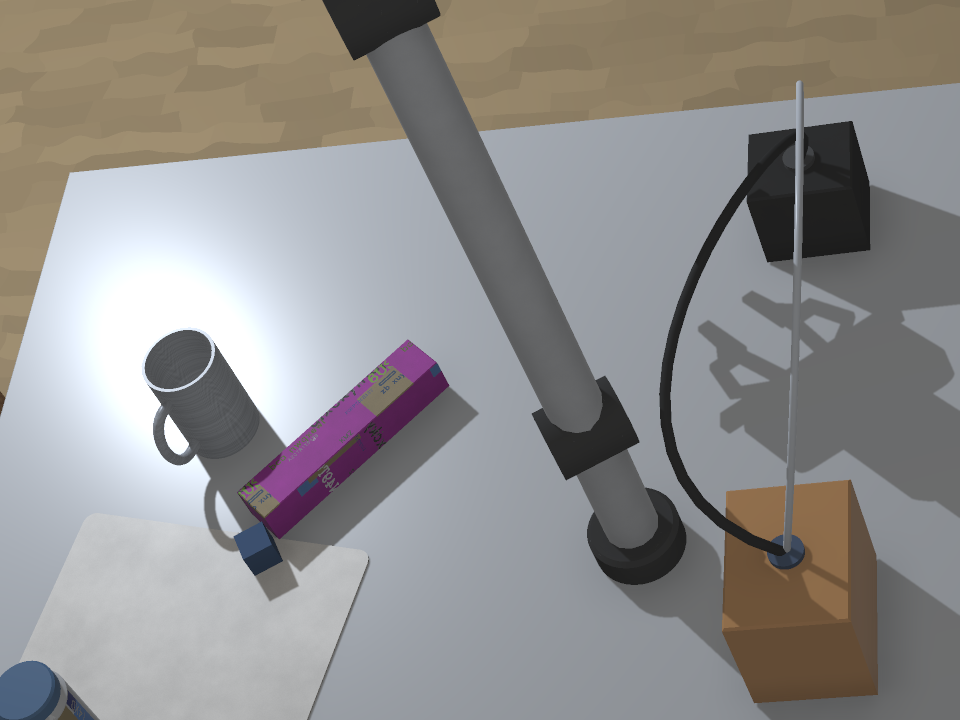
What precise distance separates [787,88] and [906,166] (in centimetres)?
97.4

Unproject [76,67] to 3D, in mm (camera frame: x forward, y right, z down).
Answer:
(3640, -588, -427)

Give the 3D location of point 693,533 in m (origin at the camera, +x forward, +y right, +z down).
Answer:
(2.087, 0.178, 0.145)

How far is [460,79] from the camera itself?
3.390m

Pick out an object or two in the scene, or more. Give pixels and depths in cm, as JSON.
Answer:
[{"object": "cube", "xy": [258, 548], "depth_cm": 217.6}]

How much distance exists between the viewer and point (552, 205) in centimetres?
234.6

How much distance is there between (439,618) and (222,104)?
5.049 ft

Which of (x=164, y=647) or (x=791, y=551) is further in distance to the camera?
(x=164, y=647)

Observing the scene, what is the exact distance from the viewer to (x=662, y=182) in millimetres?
2322

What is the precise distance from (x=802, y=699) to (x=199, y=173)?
0.892 metres

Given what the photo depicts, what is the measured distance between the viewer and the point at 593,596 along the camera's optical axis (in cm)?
208.0

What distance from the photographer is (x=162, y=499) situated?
228.0cm

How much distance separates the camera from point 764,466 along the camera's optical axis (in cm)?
210.4

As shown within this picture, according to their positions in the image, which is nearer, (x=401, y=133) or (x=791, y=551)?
(x=791, y=551)

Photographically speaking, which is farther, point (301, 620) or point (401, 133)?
point (401, 133)

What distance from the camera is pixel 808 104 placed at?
7.623 feet

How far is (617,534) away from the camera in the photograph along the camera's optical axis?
2040mm

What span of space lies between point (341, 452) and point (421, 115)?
22.57 inches
